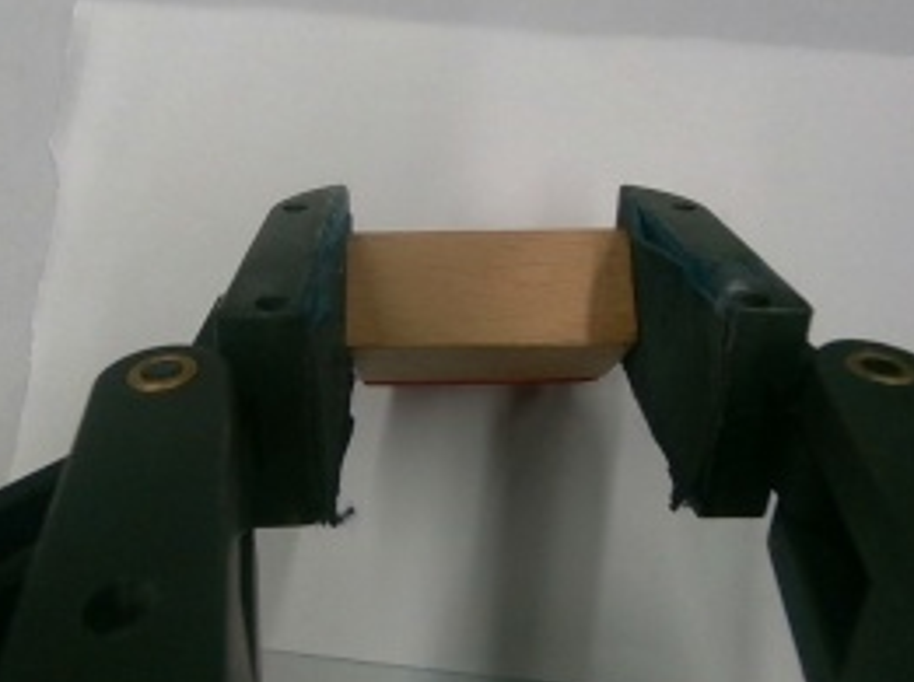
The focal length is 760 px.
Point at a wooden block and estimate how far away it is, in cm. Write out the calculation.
Position in the image: (478, 306)
Edge pixels: (492, 232), (492, 379)
Apparent span = 379 - 232 = 147 px
Actual span ≈ 2.0 cm
Distance = focal length · actual span / apparent span = 760 · 2.0 / 147 = 10.3 cm
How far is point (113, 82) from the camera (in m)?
0.14
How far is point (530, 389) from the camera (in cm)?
12.0
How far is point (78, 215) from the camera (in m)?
0.13
